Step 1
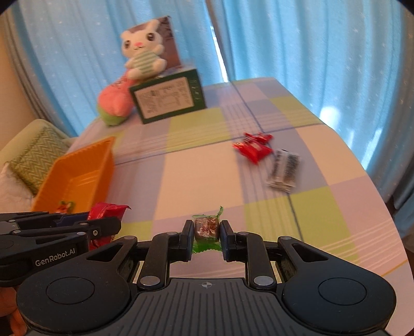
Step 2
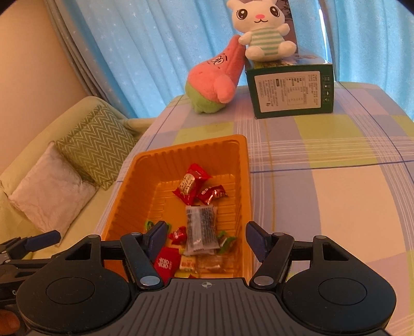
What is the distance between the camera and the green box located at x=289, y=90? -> 37.4 centimetres
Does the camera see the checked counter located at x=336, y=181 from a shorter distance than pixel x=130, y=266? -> no
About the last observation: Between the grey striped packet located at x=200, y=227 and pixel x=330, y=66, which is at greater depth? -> pixel x=330, y=66
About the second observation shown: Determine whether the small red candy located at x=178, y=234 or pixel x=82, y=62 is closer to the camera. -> the small red candy located at x=178, y=234
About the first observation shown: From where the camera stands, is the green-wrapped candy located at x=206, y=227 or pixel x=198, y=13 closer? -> the green-wrapped candy located at x=206, y=227
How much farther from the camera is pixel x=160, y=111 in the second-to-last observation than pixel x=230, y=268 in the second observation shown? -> 30.4 centimetres
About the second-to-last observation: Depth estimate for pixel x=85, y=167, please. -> 44.1 centimetres
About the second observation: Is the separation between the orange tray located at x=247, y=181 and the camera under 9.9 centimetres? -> no
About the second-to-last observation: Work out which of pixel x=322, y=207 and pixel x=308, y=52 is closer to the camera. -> pixel x=322, y=207
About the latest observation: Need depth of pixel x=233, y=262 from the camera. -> 24.1 centimetres
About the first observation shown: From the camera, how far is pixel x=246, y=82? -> 66.4 centimetres
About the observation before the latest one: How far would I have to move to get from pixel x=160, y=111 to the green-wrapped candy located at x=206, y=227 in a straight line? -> 48.8 centimetres
